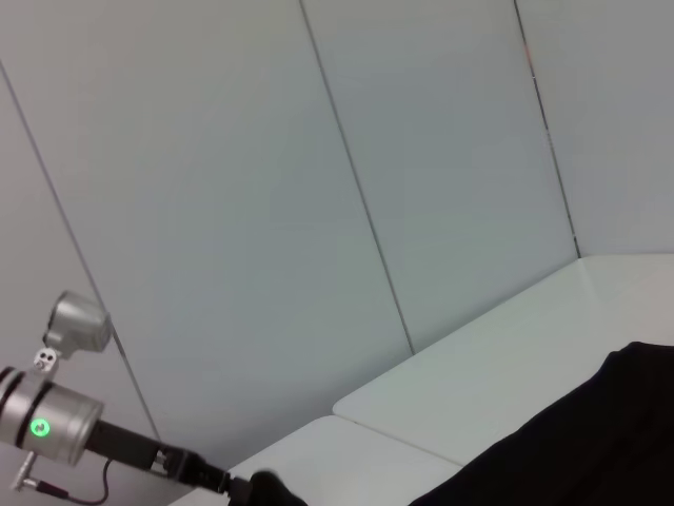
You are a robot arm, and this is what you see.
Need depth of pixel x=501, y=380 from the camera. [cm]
79.2 centimeters.

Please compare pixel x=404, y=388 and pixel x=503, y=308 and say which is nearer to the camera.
Pixel x=404, y=388.

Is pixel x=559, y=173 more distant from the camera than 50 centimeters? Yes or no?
Yes.

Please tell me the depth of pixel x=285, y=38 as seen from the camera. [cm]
86.4 centimeters.

